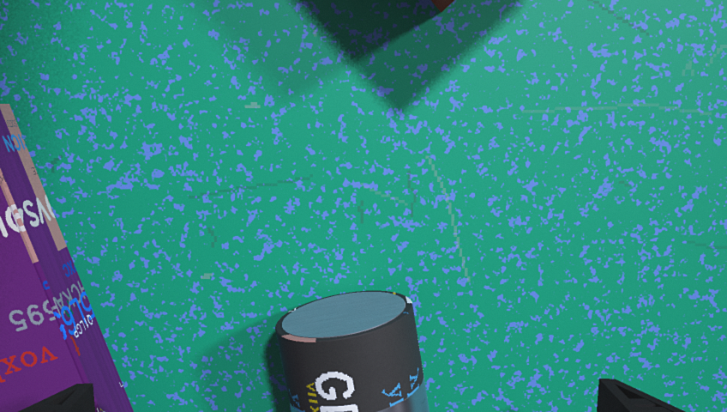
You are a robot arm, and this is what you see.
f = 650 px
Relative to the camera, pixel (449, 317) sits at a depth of 17.3 cm.
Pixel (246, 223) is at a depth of 16.7 cm.
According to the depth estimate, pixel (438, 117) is 16.4 cm from the camera.
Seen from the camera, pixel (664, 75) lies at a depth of 16.3 cm.
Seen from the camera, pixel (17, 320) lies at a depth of 15.3 cm.
